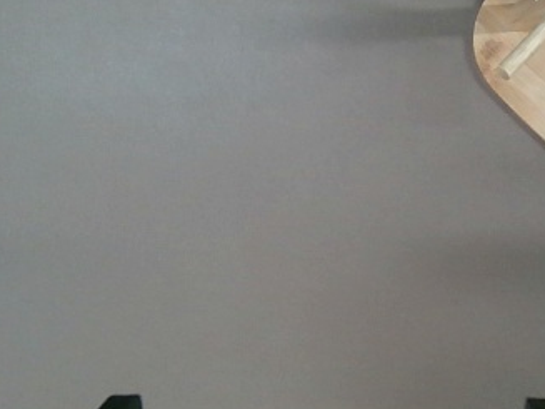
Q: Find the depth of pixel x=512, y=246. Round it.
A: ~23 in
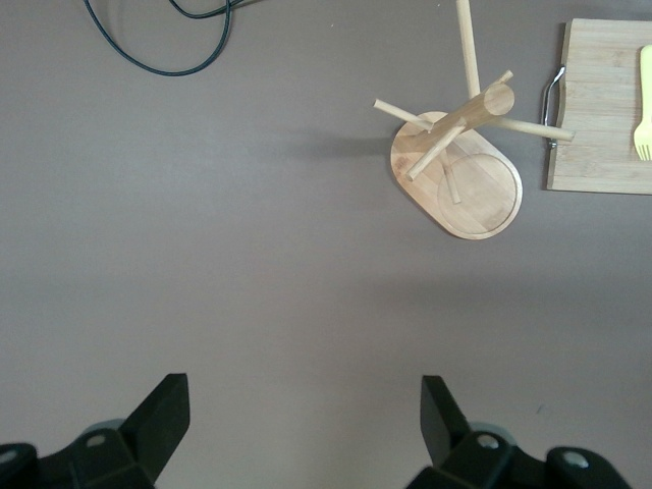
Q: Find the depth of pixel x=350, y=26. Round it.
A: ~22 in
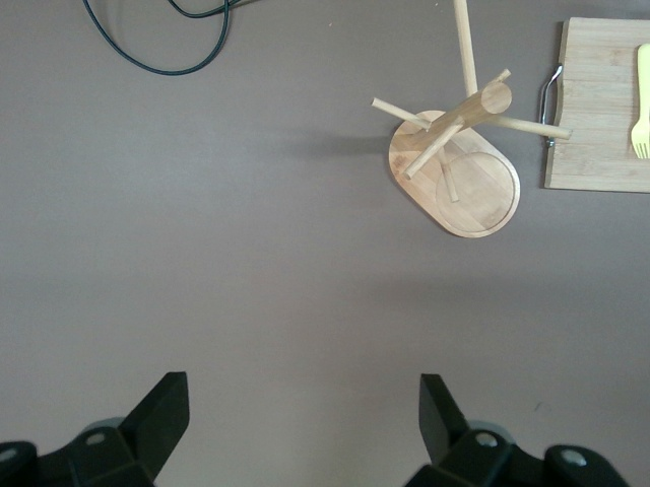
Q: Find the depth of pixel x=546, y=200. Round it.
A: ~24 in
